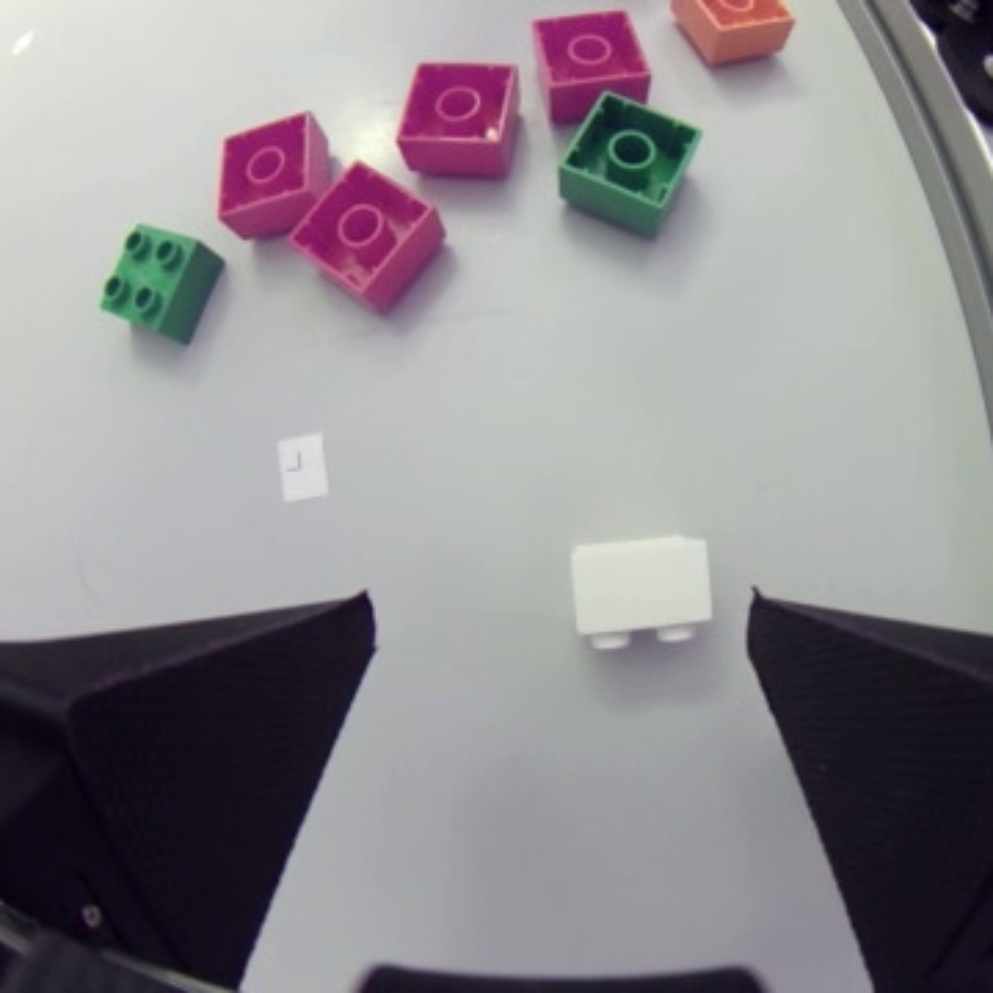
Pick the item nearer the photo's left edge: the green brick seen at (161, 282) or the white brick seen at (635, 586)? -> the green brick
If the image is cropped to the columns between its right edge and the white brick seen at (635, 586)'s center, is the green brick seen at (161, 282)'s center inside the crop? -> no
